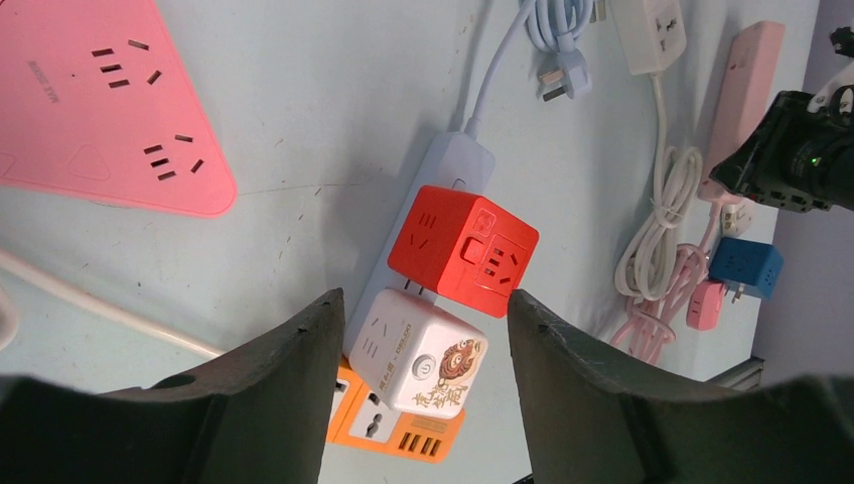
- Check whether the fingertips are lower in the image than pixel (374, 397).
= No.
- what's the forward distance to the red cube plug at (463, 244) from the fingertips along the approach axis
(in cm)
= 7.0
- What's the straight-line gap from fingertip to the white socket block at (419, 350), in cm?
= 9.6
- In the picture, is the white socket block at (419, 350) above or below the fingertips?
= Below.
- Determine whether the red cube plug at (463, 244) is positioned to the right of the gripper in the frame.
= Yes.
